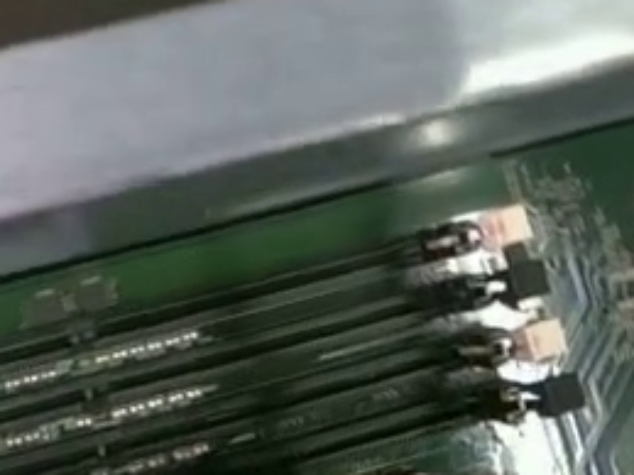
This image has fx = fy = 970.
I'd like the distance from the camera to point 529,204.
Depth: 7.9 in.

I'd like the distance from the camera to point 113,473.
Depth: 7.1 in.

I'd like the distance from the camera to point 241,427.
Depth: 7.3 in.

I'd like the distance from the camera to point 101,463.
Depth: 7.1 in.

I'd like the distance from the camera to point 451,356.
Depth: 7.6 in.

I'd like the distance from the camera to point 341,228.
Depth: 7.6 in.

